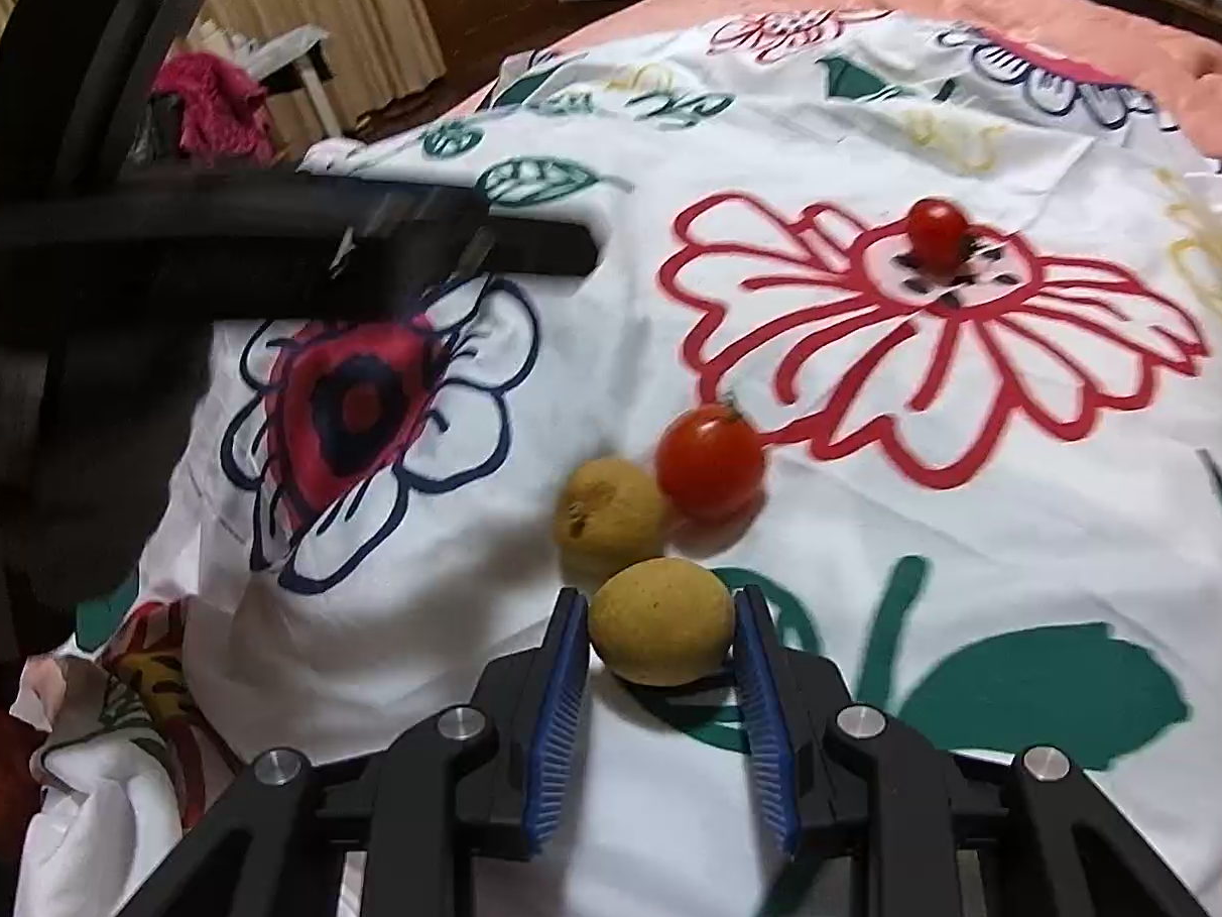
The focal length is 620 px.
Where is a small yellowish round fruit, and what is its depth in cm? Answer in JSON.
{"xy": [662, 620], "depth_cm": 11.3}
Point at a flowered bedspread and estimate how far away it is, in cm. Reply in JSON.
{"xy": [1044, 479], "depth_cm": 13.5}
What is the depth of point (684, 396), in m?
0.183
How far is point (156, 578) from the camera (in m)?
0.194
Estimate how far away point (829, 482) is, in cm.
15.3
